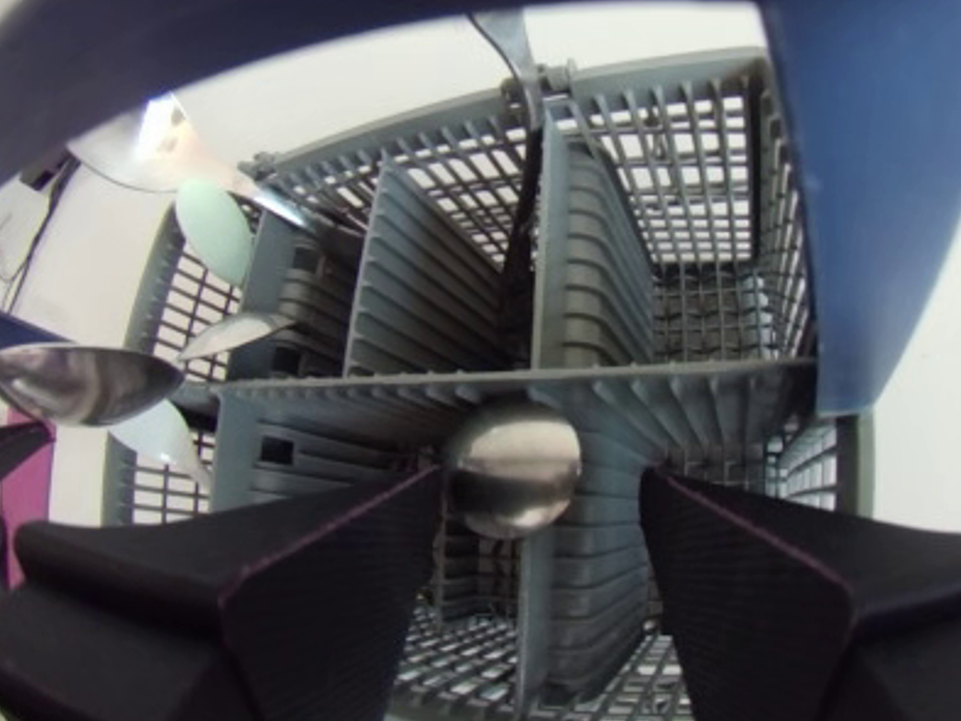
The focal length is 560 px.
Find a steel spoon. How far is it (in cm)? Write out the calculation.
Pixel: (514, 463)
Edge pixels: (501, 407), (530, 531)
Apparent size = sqrt((530 - 501)^2 + (531 - 407)^2) = 127 px
Real size ≈ 2.5 cm
Depth = focal length * real size / apparent size = 560 * 2.5 / 127 = 11.0 cm
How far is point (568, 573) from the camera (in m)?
0.116
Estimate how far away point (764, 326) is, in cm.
18.8
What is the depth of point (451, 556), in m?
0.174
